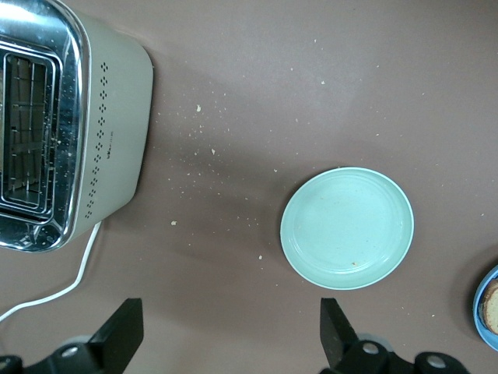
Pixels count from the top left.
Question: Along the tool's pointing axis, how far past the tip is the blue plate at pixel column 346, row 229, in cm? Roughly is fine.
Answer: Close to 31 centimetres.

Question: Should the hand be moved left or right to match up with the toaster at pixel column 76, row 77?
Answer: Looks like left.

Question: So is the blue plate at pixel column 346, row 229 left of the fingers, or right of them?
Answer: I'm going with right.

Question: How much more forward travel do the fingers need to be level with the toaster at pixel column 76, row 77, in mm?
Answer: Approximately 111 millimetres.

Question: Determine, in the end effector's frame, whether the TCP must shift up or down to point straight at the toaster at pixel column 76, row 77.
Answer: Move up.

